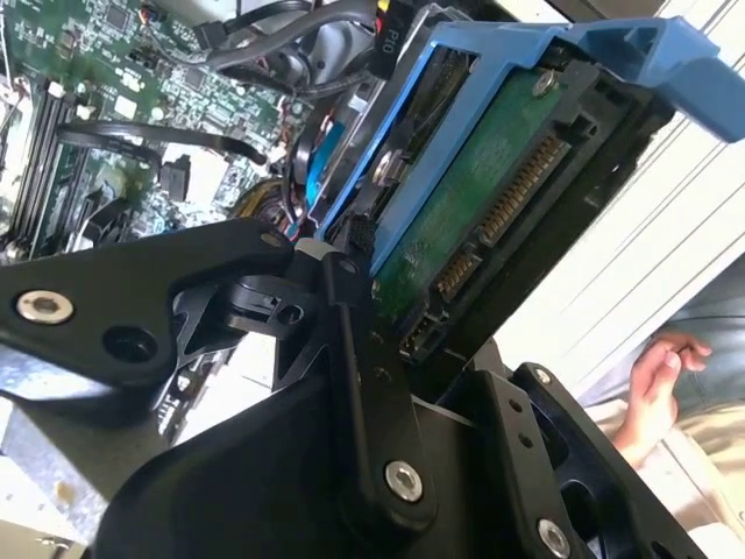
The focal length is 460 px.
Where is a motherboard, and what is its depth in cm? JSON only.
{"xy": [84, 61], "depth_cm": 32.0}
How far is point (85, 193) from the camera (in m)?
0.361
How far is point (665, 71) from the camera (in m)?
0.078
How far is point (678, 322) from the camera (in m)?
0.629
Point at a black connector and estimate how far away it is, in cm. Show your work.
Pixel: (211, 34)
Edge pixels: (197, 40), (225, 29)
Size in the image = √((225 - 197)² + (40 - 29)²) = 30 px
Real size ≈ 1.9 cm
Distance from the camera = focal length · real size / size in the image = 460 · 1.9 / 30 = 29.1 cm
